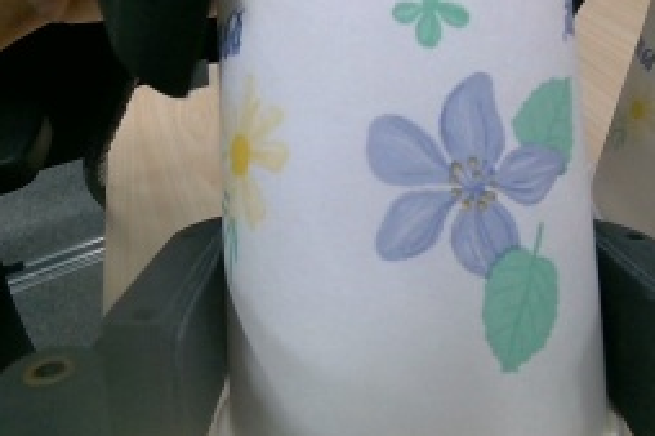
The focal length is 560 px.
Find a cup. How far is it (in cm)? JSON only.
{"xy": [419, 416], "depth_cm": 5.8}
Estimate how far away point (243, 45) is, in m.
0.066
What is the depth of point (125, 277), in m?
0.297
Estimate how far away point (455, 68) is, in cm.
5.9
